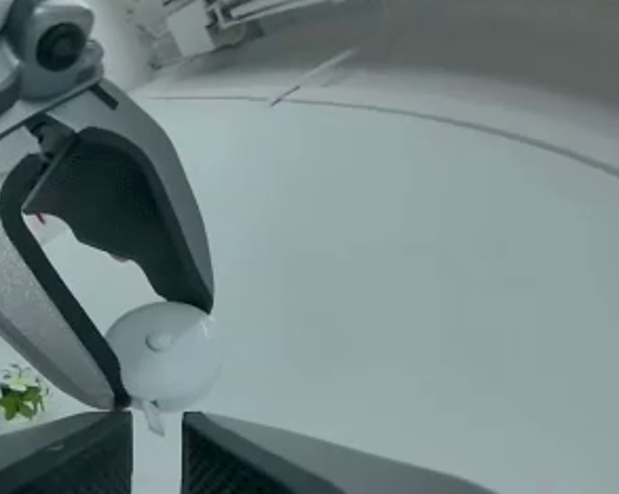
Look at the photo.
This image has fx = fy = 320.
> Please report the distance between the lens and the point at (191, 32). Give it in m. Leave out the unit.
3.246
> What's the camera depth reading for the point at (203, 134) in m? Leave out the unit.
1.568
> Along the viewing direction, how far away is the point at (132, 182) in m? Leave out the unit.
0.127
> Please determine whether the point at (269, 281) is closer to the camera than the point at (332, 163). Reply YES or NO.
YES
